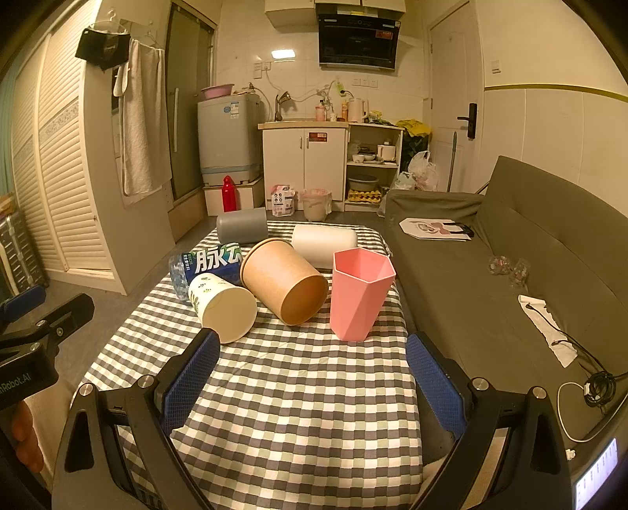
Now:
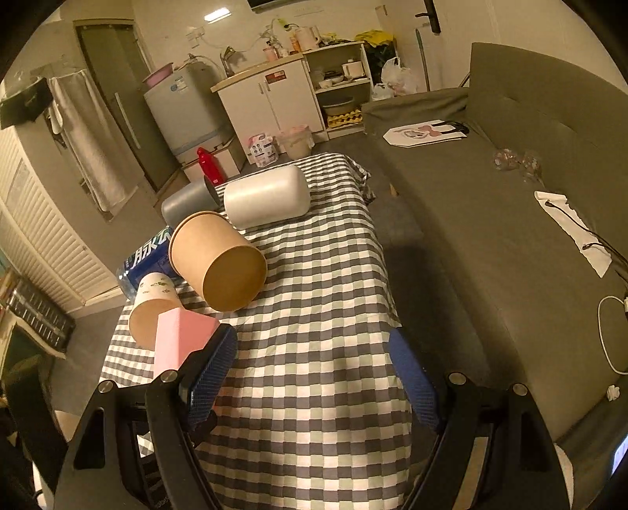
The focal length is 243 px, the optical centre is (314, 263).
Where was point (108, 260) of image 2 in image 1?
[112, 242]
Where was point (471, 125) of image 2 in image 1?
[477, 230]
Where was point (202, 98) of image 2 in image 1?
[247, 131]
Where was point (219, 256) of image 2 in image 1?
[304, 278]
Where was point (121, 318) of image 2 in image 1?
[148, 299]
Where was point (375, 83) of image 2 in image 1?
[401, 171]
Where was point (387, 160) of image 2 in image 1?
[399, 245]
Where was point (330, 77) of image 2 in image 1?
[363, 153]
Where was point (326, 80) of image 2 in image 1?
[360, 155]
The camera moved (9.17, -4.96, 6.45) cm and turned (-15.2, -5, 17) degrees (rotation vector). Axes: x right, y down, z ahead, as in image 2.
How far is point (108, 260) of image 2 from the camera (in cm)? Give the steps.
In image 1: (112, 242)
Lens distortion: too large to triangulate
Depth ≈ 95.5 cm
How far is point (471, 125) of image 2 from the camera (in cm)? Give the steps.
In image 1: (477, 230)
Lens distortion: too large to triangulate
Depth ≈ 78.9 cm
